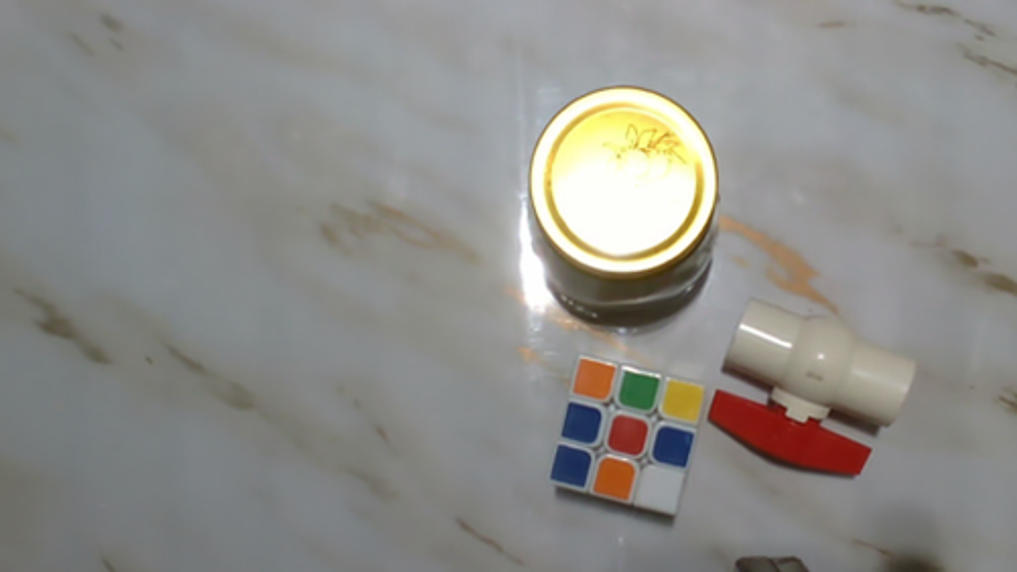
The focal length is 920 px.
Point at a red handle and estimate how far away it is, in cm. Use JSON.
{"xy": [788, 437], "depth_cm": 40.8}
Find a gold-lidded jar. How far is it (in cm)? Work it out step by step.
Pixel: (626, 197)
Endpoints: (532, 205), (715, 205)
Apparent size = 715 - 532 = 183 px
True size ≈ 6.8 cm
Distance from the camera = focal length * true size / apparent size = 920 * 6.8 / 183 = 34.2 cm
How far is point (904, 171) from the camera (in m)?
0.428
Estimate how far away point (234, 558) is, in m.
0.422
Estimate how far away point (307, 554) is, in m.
0.422
